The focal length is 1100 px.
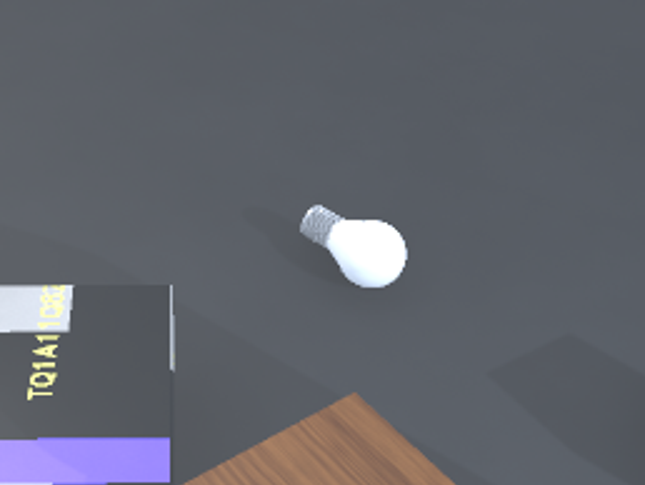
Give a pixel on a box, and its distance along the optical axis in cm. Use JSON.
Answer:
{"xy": [68, 436], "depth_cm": 26.1}

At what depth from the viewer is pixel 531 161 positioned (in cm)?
43.8

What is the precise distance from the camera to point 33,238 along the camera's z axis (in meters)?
0.377

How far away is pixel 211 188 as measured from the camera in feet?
1.340

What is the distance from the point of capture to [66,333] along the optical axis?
0.947 feet

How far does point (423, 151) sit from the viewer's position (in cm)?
43.9

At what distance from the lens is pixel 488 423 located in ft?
1.078

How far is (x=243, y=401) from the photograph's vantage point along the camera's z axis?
1.071ft

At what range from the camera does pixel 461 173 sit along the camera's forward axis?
428mm

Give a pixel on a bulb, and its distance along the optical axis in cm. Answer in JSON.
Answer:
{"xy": [358, 246], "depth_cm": 35.8}
